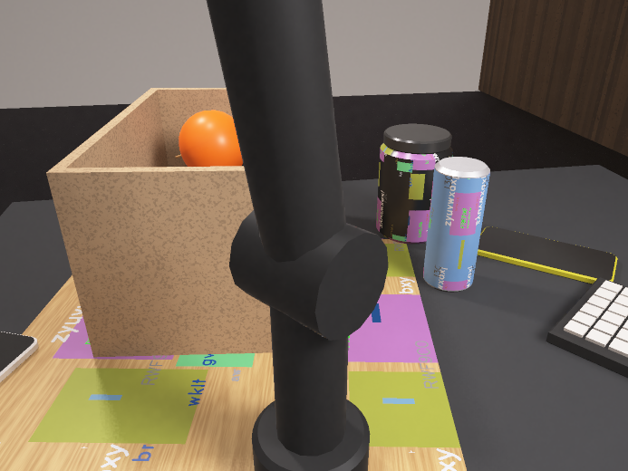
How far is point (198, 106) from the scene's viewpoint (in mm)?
651

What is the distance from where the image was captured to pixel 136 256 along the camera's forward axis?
1.363 feet

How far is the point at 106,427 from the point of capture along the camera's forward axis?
1.275ft

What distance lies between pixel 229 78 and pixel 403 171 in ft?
1.34

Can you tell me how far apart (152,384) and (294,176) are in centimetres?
27.7

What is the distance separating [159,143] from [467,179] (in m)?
0.37

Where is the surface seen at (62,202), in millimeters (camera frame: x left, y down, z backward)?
(187, -25, -393)

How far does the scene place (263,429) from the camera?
0.34 m

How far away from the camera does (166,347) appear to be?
17.99 inches

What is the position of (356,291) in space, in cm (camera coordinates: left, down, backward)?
(-2.2, 2.9, -26.9)

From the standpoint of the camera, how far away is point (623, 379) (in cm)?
42.9

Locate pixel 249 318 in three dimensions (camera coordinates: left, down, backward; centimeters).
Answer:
(5.5, 7.0, -44.5)

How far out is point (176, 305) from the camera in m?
0.44

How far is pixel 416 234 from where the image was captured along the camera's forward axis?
0.63 metres

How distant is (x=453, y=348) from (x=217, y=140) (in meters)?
0.31

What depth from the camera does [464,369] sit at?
17.42 inches

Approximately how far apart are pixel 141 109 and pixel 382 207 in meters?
0.30
